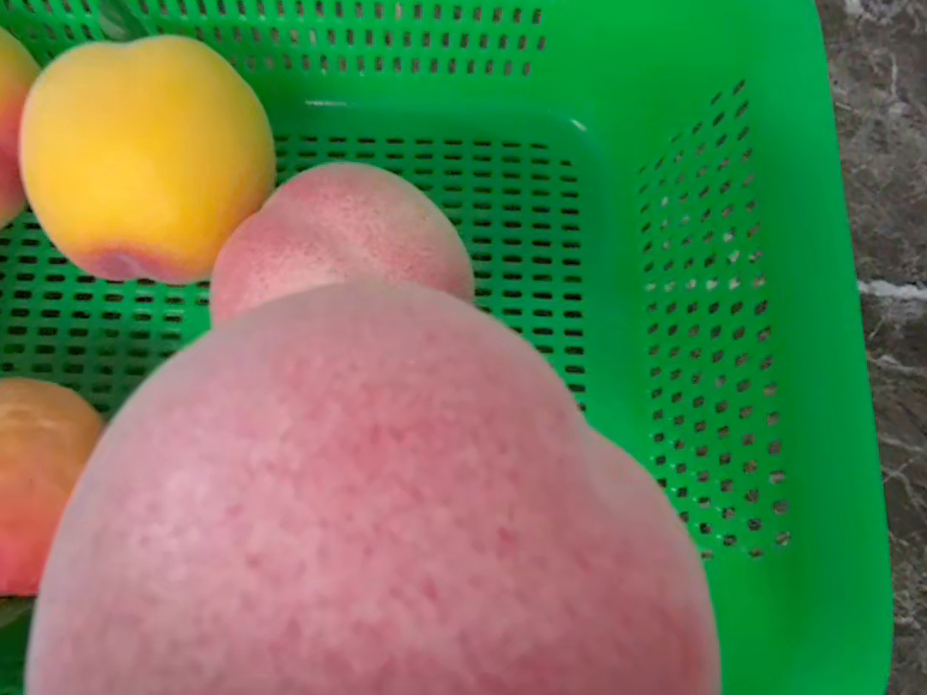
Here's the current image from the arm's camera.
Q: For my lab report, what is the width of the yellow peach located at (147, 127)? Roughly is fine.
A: 8 centimeters
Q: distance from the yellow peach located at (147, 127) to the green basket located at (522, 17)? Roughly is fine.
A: 14 centimeters
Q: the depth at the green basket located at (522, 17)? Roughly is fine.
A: 29 centimeters
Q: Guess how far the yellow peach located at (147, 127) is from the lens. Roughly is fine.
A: 25 centimeters
